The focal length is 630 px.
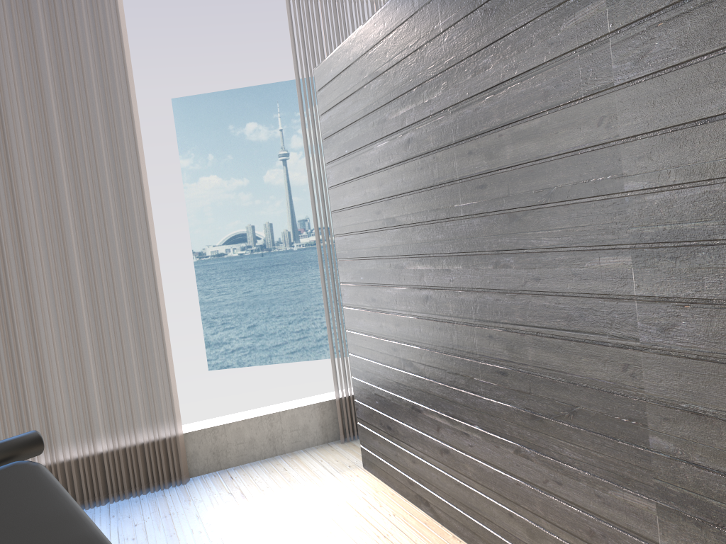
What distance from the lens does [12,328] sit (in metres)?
3.15

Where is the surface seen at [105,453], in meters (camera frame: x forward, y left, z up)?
(3.32, 1.36, -0.96)

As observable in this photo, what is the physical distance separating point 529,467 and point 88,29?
3023 mm

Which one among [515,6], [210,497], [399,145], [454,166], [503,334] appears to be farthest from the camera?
[210,497]

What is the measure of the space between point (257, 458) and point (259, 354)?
30622 mm

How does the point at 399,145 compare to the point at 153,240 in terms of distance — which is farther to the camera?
the point at 153,240

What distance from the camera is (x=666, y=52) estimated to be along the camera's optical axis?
4.44ft

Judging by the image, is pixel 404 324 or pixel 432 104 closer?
pixel 432 104

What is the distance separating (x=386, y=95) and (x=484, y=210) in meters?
0.80

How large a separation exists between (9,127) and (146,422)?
167 cm

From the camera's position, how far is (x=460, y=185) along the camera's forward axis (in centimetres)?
216

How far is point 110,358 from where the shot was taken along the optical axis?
335cm

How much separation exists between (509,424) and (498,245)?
0.60m

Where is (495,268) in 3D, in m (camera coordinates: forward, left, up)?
(2.03, -0.43, 0.01)

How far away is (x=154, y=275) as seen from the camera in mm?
3416

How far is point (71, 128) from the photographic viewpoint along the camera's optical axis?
10.7 feet

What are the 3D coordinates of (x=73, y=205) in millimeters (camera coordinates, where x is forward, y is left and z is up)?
(3255, 1499, 343)

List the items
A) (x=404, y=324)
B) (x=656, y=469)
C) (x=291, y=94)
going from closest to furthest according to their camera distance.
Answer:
(x=656, y=469), (x=404, y=324), (x=291, y=94)

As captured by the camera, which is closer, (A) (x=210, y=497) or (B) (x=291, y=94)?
(A) (x=210, y=497)

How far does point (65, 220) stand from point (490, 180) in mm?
2323

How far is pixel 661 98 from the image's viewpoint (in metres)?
1.38

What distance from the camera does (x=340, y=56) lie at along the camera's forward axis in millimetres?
2945

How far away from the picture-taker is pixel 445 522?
2598mm
